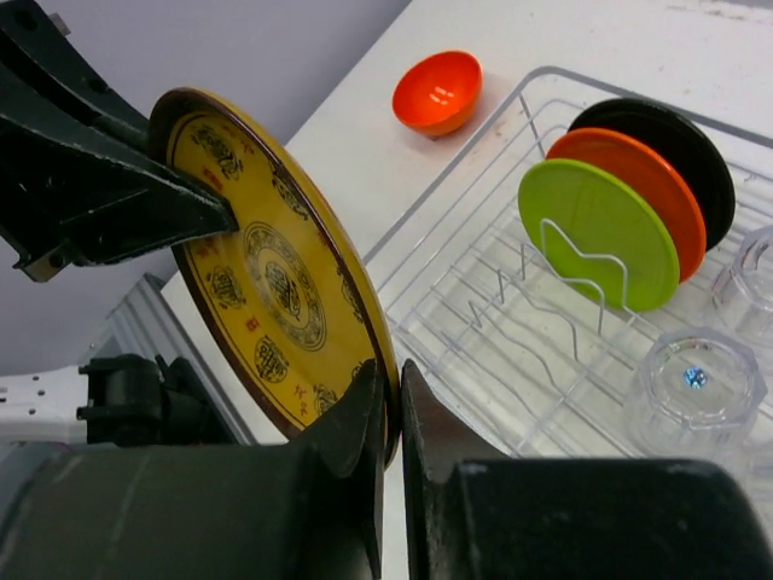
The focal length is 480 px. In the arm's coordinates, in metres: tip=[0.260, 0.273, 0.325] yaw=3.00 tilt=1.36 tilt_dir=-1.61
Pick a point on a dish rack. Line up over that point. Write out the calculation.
Dish rack: pixel (535, 363)
Spot straight below the gripper: (556, 465)
Gap right in the image ≈ -0.005 m
Gap up in the image ≈ 0.091 m
Image right, in the arm's axes = (cos(yaw), sin(yaw)) = (cos(3.00), sin(3.00)) = (-0.990, 0.141)
Image up, in the arm's axes = (-sin(yaw), cos(yaw)) = (-0.141, -0.990)
Move = gap right × image right + gap up × image up = -0.005 × (-0.990, 0.141) + 0.091 × (-0.141, -0.990) = (-0.008, -0.091) m
New position = tip + move = (0.260, 0.273) + (-0.008, -0.091) = (0.252, 0.182) m
Length of the move = √((-0.008)² + (-0.091)²) = 0.091 m
Lined up already (within 0.02 m)? 0.091 ≥ 0.02, so no
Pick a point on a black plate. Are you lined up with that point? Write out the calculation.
Black plate: pixel (647, 121)
Spot straight below the gripper: (556, 465)
Gap right in the image ≈ 0.117 m
Gap up in the image ≈ 0.211 m
Image right, in the arm's axes = (cos(yaw), sin(yaw)) = (cos(3.00), sin(3.00)) = (-0.990, 0.141)
Image up, in the arm's axes = (-sin(yaw), cos(yaw)) = (-0.141, -0.990)
Move = gap right × image right + gap up × image up = 0.117 × (-0.990, 0.141) + 0.211 × (-0.141, -0.990) = (-0.146, -0.192) m
New position = tip + move = (0.260, 0.273) + (-0.146, -0.192) = (0.114, 0.081) m
Length of the move = √((-0.146)² + (-0.192)²) = 0.241 m
Lined up (within 0.02 m)? 0.241 ≥ 0.02, so no
